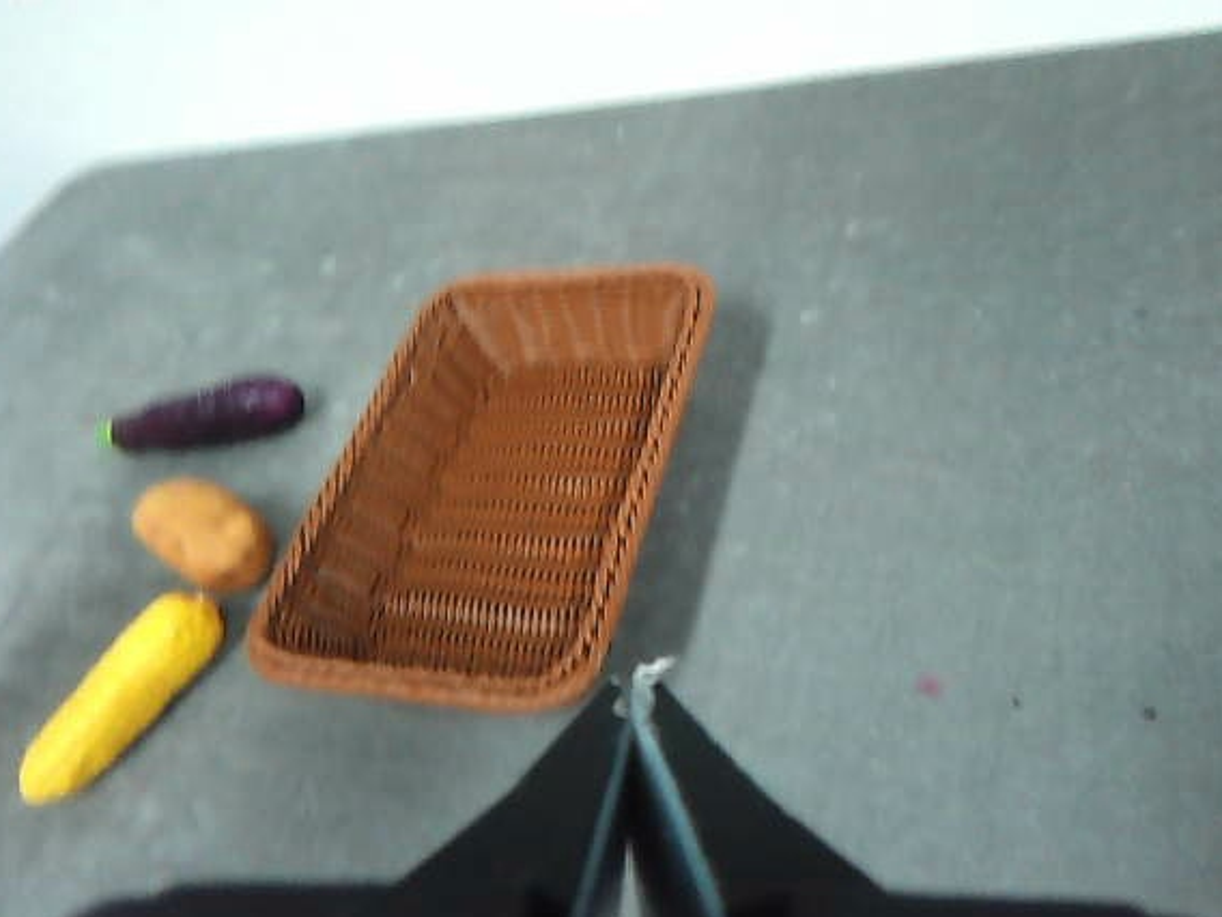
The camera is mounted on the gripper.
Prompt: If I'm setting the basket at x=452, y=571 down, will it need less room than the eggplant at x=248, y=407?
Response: no

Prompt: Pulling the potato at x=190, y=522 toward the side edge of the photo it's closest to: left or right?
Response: left

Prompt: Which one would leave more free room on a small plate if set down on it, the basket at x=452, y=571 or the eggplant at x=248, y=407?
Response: the eggplant

